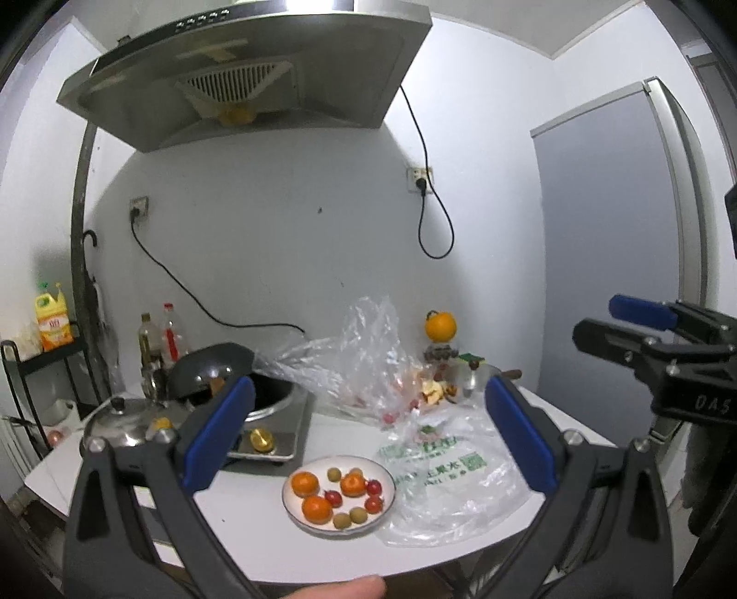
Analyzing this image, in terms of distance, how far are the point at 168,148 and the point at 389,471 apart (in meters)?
1.176

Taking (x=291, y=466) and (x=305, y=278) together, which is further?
(x=305, y=278)

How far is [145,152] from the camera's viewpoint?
2.297 feet

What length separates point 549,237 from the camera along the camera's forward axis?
739mm

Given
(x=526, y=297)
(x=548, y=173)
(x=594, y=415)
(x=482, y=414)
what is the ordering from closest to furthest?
1. (x=482, y=414)
2. (x=594, y=415)
3. (x=548, y=173)
4. (x=526, y=297)

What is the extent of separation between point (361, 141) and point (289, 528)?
1023mm

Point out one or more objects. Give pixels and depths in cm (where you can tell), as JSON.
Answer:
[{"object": "clear bag", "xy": [369, 369]}, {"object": "dark wok", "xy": [207, 369], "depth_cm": 56.9}, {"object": "large orange", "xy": [440, 326], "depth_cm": 81.0}, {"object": "white plate", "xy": [295, 512], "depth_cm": 32.5}, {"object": "induction cooker", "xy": [272, 429], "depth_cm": 46.6}, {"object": "steel pot lid", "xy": [120, 424]}]

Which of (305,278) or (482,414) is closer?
(482,414)

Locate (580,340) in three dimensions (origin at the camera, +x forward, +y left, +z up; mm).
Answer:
(118, -115, -23)

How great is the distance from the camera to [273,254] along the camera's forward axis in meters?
0.840

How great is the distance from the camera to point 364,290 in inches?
35.31

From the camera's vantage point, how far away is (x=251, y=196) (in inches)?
31.73

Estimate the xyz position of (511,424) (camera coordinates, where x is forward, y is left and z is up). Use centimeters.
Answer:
(8.6, -5.3, -4.7)

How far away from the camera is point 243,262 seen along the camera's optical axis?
0.826 metres

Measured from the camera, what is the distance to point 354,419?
25.29 inches

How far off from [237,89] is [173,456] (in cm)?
81.8

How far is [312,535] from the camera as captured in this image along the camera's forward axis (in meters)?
0.295

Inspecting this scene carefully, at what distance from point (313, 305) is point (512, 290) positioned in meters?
0.739
